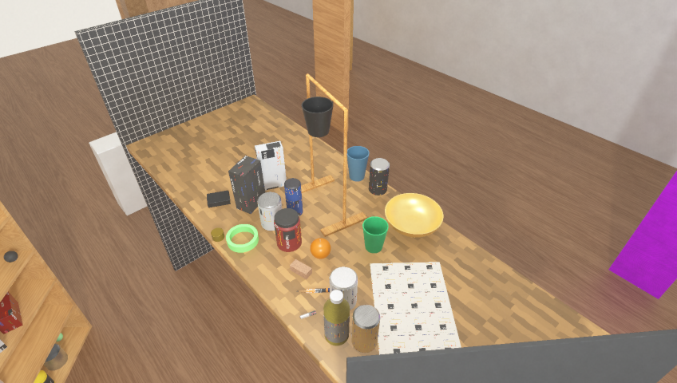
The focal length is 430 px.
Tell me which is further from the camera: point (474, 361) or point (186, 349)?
point (186, 349)

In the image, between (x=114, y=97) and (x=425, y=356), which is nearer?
(x=425, y=356)

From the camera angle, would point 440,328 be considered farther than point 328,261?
No

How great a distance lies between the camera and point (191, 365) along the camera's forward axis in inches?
74.44

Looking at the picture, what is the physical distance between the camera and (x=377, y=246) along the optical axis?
1.288m

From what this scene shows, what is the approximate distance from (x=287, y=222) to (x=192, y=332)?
1099 mm

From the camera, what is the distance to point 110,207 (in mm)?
2632

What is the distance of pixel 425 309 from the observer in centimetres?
116.7

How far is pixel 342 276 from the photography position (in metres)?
1.116

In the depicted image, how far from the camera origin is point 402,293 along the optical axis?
1.207 meters

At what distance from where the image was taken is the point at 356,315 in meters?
1.017

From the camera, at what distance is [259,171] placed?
55.24 inches

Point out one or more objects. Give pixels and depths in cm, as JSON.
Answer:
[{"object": "cup", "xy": [374, 227], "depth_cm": 131.9}, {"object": "can", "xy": [365, 328], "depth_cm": 99.6}, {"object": "jar", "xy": [287, 230], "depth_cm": 124.5}, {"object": "cylinder", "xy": [217, 234], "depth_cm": 133.6}]

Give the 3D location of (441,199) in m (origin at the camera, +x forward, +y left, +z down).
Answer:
(2.689, -0.645, 0.048)

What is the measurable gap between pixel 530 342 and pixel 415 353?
0.175 metres

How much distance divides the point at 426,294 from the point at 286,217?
45.8 centimetres

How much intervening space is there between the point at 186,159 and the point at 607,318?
2.072m

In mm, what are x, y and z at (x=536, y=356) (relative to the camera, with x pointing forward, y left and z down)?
(661, -306, 255)
